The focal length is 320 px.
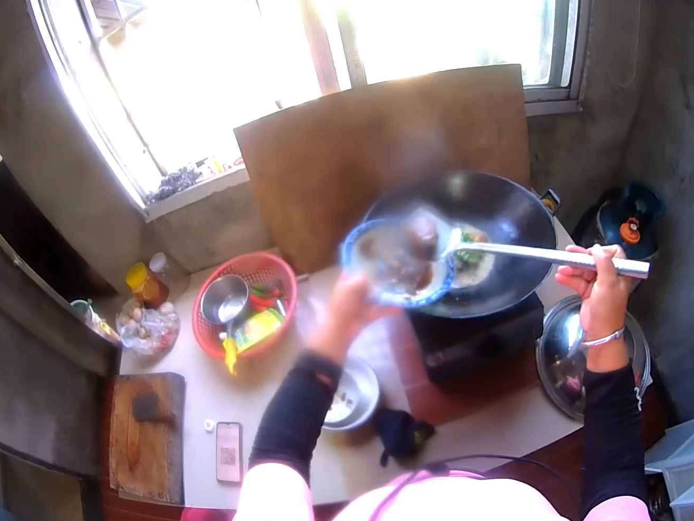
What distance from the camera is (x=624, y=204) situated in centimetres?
83.4

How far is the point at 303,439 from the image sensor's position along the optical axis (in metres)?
0.342

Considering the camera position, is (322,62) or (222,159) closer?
(322,62)

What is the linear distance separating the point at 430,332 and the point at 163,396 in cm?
75.1

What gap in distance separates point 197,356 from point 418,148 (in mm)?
868

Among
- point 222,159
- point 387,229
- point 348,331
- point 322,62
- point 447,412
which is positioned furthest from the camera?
point 222,159

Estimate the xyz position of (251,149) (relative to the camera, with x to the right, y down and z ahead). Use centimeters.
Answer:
(-24.8, -28.0, 76.7)

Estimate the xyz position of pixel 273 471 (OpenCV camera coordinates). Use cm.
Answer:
(-8.8, 23.2, 29.9)

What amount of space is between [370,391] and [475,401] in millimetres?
230

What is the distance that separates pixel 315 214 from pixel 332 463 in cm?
62.5

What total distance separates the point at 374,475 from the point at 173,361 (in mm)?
702

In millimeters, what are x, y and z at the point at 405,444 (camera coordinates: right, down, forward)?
(111, 376, 577)

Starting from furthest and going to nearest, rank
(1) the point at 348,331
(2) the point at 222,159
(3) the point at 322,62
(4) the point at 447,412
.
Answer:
(2) the point at 222,159 → (3) the point at 322,62 → (4) the point at 447,412 → (1) the point at 348,331

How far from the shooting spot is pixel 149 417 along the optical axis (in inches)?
28.31

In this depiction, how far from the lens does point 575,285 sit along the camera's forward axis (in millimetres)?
307

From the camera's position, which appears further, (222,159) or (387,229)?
(222,159)

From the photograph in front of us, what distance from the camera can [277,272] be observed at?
94.8cm

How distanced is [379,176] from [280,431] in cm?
66.0

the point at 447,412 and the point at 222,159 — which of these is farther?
the point at 222,159

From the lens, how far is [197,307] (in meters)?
0.861

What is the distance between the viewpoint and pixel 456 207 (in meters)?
0.745

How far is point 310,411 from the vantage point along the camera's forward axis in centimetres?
36.2

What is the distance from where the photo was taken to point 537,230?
57.8 centimetres
